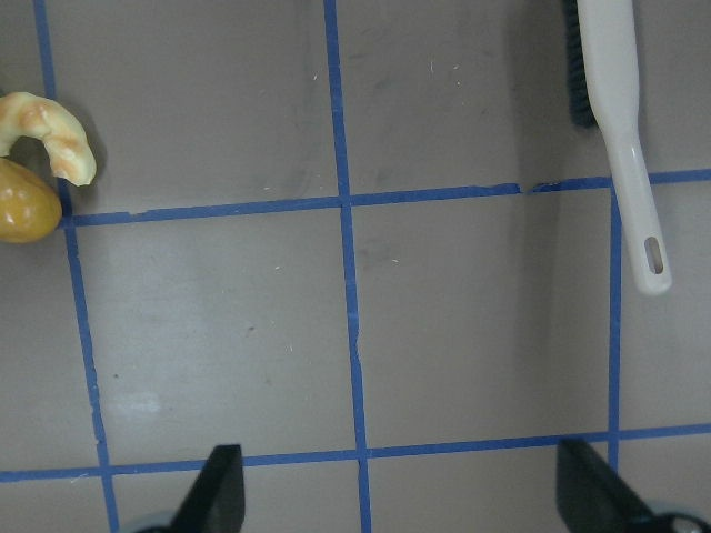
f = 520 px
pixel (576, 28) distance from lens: 43.1 centimeters
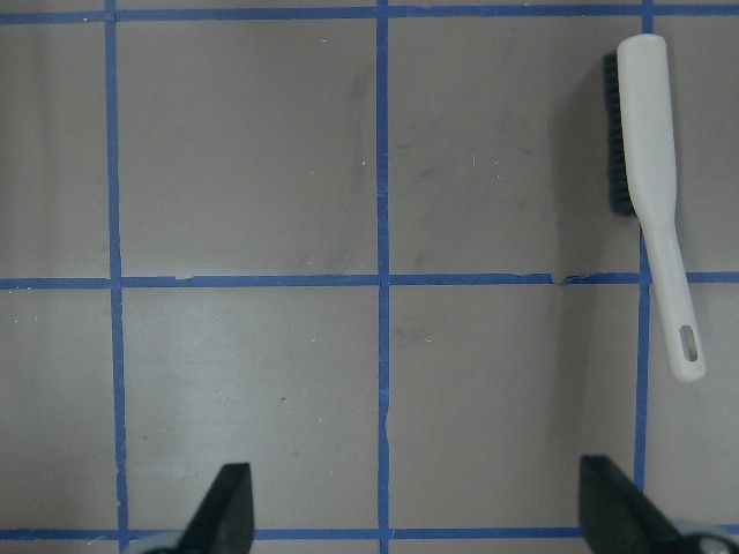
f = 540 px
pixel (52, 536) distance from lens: 50.2 centimeters
